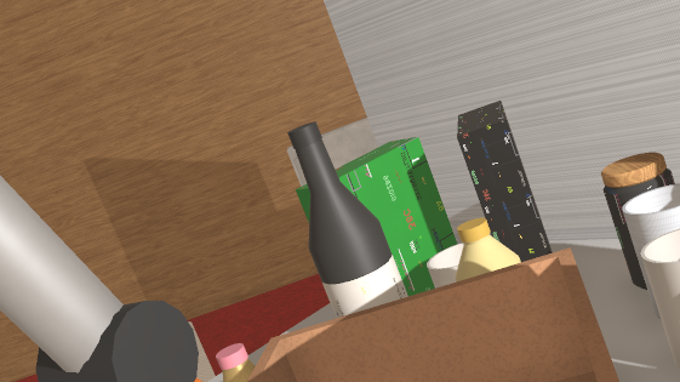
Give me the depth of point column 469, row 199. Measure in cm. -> 124.3
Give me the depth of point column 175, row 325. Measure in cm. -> 76.9
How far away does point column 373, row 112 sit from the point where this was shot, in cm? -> 132.5
